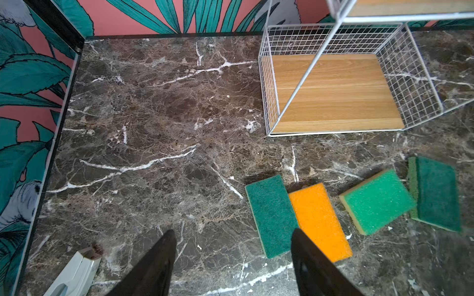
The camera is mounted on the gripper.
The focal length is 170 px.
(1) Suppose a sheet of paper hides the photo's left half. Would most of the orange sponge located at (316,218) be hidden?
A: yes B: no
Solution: B
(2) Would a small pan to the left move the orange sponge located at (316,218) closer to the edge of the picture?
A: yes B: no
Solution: A
